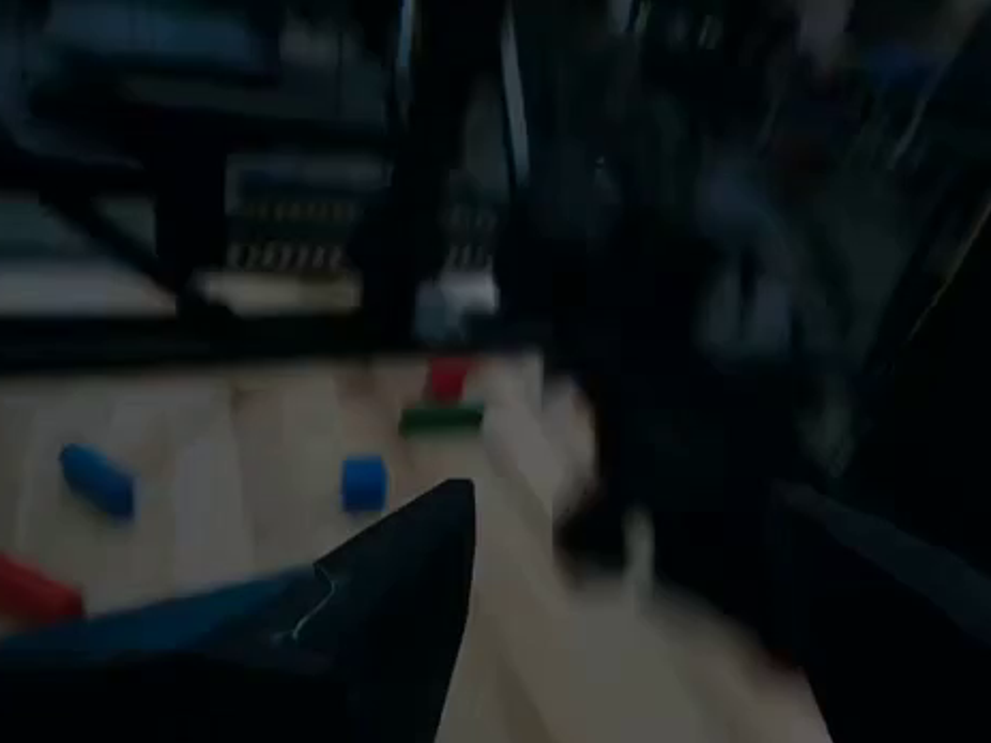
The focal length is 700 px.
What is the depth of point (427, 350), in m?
0.744
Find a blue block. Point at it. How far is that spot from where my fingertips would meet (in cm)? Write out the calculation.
Where the fingertips would meet: at (625, 504), depth ≈ 10.9 cm
Blue block: at (97, 480), depth ≈ 46.7 cm
Ahead = object depth - fingertip depth = 46.7 - 10.9 = 35.8 cm
Right of the fingertips ≈ -32.2 cm
Down from the fingertips ≈ 4.5 cm
Distance = sqrt(ahead^2 + right^2 + down^2) = sqrt(35.8^2 + (-32.2)^2 + 4.5^2) = 48.4 cm
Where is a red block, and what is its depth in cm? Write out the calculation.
Position in the image: (31, 598)
Edge pixels: (14, 617), (37, 572)
Size in pixels = sqrt((37 - 14)^2 + (617 - 572)^2) = 51 px
Actual size ≈ 2.9 cm
Depth = focal length * actual size / size in pixels = 700 * 2.9 / 51 = 39.8 cm
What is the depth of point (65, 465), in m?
0.477
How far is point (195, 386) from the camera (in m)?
0.613
